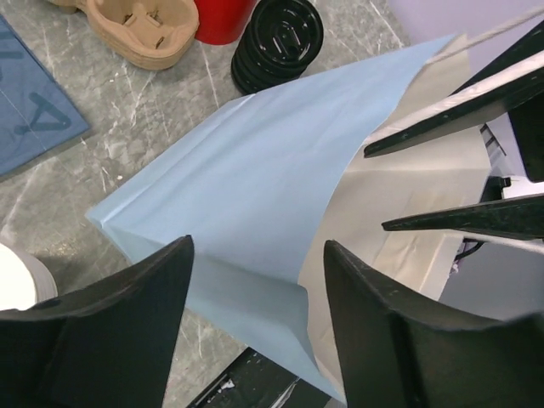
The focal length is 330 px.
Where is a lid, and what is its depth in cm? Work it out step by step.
Position in the image: (286, 27)
Edges: (251, 33), (323, 33)
Size in pixels = 323 - 251 = 72 px
Physical size ~ 8.9 cm
Depth = focal length * physical size / size in pixels = 330 * 8.9 / 72 = 40.8 cm
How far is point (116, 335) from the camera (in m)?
0.078
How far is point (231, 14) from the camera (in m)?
0.415
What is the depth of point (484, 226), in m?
0.138
